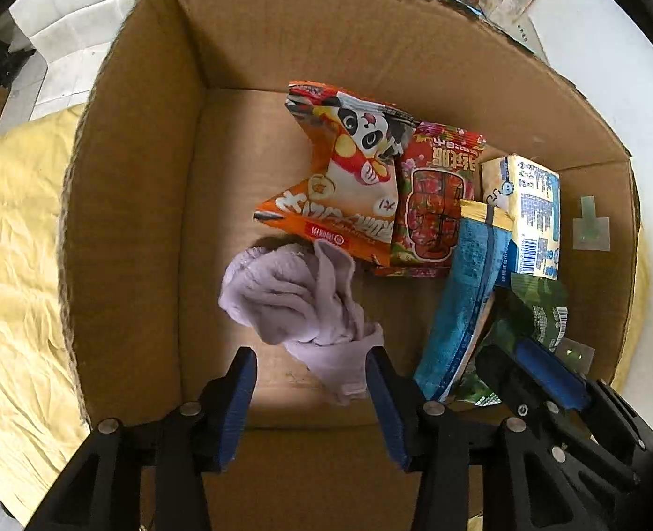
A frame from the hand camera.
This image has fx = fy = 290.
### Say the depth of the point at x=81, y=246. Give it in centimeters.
Its depth is about 6 centimeters.

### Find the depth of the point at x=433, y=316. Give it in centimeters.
The point at x=433, y=316 sits about 18 centimeters away.

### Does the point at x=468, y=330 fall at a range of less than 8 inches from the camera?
Yes.

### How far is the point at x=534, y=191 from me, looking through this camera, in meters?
0.14 meters, roughly.

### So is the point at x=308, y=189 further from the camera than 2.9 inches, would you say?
Yes.

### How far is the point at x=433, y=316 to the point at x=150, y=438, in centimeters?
Roughly 17 centimeters in a straight line.

